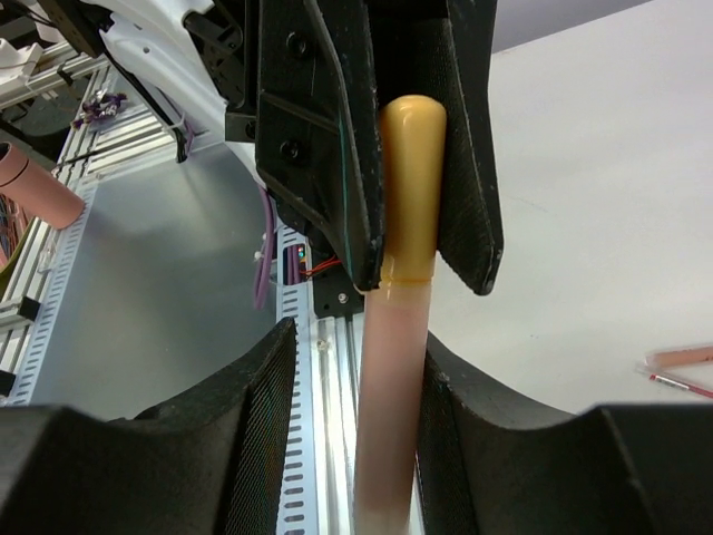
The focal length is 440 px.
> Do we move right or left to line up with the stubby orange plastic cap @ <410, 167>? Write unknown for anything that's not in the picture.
right
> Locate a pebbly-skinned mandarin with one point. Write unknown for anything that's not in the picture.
unknown
